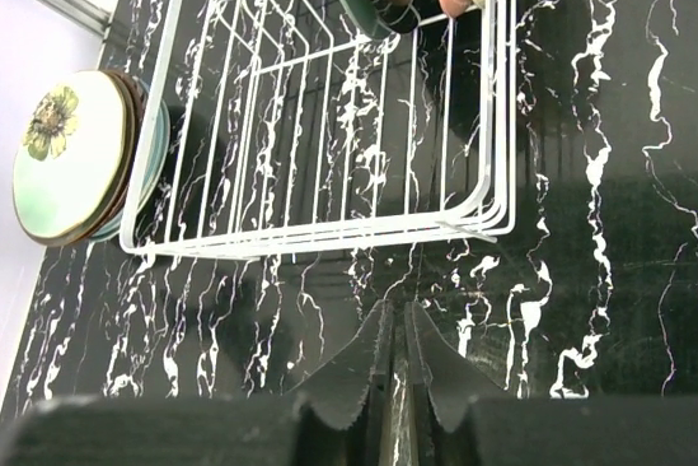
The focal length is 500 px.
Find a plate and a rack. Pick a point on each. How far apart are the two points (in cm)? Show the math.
Plate: pixel (70, 159), depth ≈ 57.5 cm
Rack: pixel (329, 138), depth ≈ 46.8 cm
Difference in the image plane ≈ 31.9 cm
Depth difference = 57.5 - 46.8 = 10.7 cm
Distance = √(difference in the image plane² + depth difference²) = √(31.9² + 10.7²) = 33.6 cm
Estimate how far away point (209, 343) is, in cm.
48.0
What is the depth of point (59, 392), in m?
0.584
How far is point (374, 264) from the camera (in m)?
0.409
